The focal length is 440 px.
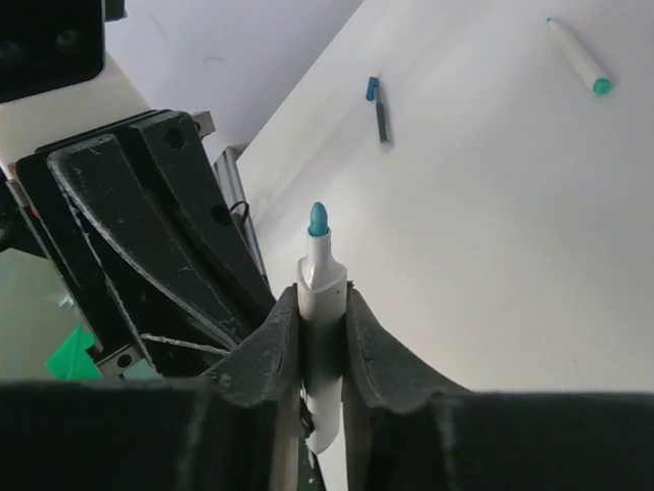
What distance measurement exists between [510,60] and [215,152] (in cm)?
58.9

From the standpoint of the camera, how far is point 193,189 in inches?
6.42

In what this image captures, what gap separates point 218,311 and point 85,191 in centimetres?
5.8

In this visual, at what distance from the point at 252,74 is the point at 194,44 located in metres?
0.106

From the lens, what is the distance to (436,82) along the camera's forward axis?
48.5cm

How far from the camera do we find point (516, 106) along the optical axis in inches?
15.43

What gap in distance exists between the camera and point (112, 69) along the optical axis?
17.2cm

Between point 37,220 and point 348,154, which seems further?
point 348,154

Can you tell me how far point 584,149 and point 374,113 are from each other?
27.2 centimetres

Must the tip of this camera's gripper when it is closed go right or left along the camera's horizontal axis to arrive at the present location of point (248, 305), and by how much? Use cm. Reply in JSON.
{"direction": "left", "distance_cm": 2.7}

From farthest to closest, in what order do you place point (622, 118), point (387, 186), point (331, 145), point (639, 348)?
point (331, 145) → point (387, 186) → point (622, 118) → point (639, 348)

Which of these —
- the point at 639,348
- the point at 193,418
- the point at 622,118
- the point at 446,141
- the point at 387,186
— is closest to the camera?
the point at 193,418

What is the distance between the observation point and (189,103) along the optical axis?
783 mm

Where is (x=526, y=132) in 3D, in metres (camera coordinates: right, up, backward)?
(0.171, 0.097, -0.375)

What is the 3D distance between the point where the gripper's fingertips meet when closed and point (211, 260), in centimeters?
4.3

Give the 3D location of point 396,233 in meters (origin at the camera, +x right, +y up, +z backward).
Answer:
(0.070, 0.012, -0.439)

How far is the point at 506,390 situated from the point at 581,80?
25.4cm

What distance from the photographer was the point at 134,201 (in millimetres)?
151

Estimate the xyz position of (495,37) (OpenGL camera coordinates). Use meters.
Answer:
(0.172, 0.213, -0.447)

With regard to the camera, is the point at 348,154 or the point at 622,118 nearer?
the point at 622,118

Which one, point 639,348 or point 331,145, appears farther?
point 331,145

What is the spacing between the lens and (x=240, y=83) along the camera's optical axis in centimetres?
78.1

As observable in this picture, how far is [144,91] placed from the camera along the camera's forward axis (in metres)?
0.750

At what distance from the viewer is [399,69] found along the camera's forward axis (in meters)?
0.548

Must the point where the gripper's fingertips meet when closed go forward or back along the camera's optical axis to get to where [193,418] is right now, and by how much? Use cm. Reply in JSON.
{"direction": "back", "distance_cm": 11.7}

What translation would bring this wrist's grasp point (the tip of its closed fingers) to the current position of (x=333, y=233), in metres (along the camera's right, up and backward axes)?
(0.009, 0.031, -0.364)
